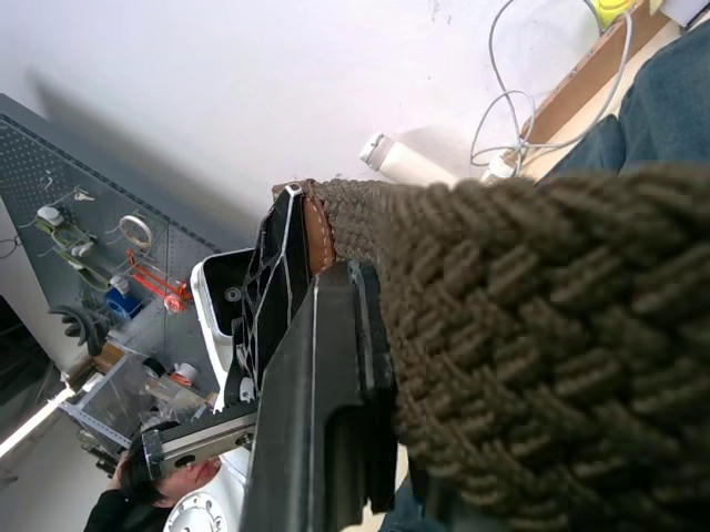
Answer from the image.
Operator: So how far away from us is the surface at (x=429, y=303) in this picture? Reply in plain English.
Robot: Seen from the camera, the surface at (x=429, y=303) lies at a depth of 7 centimetres.
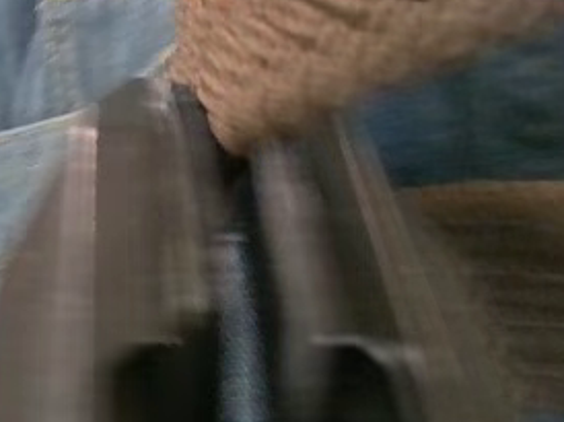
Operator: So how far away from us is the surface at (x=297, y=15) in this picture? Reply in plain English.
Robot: Seen from the camera, the surface at (x=297, y=15) lies at a depth of 7 centimetres.
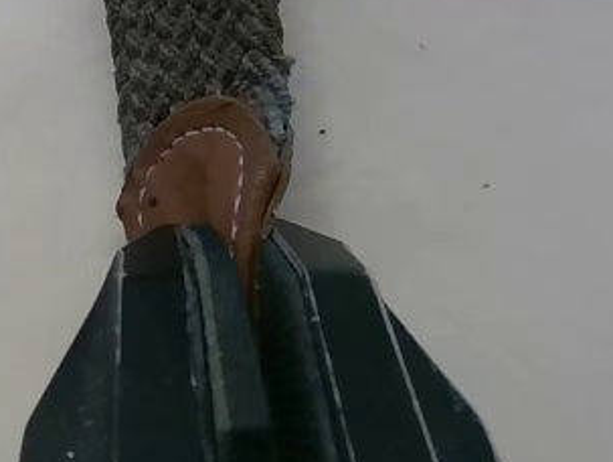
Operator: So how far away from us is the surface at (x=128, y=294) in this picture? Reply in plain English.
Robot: Seen from the camera, the surface at (x=128, y=294) lies at a depth of 7 centimetres.
